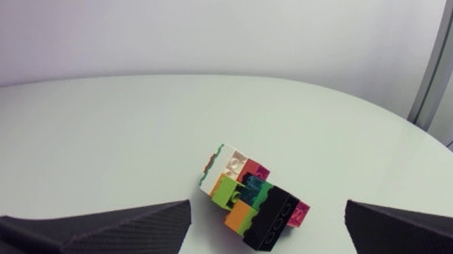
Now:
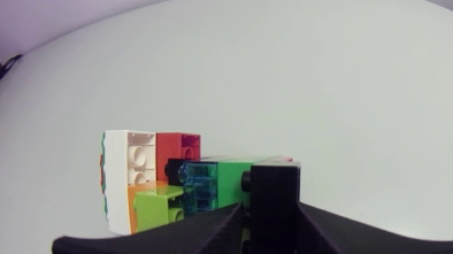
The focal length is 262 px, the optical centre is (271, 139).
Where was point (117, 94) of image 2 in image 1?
[96, 154]
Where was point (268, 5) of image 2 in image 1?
[216, 95]
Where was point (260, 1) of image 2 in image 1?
[209, 91]
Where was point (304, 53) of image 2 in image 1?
[245, 138]
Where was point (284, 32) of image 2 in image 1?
[230, 121]
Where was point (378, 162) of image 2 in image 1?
hidden
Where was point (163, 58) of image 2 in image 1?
[134, 130]
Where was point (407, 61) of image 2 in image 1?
[321, 144]
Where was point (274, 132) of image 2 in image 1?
hidden
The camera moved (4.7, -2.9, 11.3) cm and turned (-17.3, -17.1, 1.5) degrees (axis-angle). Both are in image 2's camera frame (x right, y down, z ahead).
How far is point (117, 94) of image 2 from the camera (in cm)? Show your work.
In image 1: (96, 154)
Lens distortion: too large to triangulate
Depth by eye ≈ 33.8 cm
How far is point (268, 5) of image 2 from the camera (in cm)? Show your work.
In image 1: (216, 95)
Lens distortion: too large to triangulate
Depth by eye ≈ 44.9 cm
